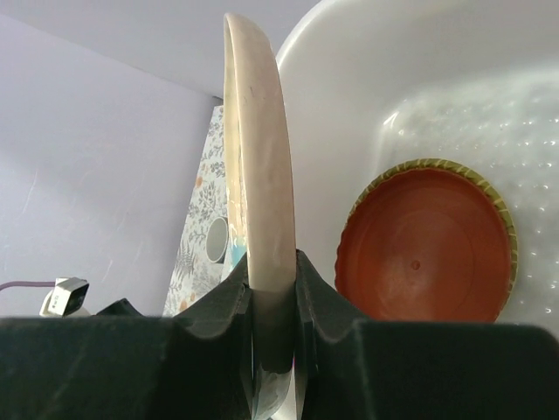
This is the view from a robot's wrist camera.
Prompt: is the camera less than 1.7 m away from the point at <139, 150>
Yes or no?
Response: yes

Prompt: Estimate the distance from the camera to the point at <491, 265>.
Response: ~0.263 m

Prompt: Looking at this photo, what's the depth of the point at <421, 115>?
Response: ~0.361 m

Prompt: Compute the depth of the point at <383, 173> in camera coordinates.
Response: ~0.358 m

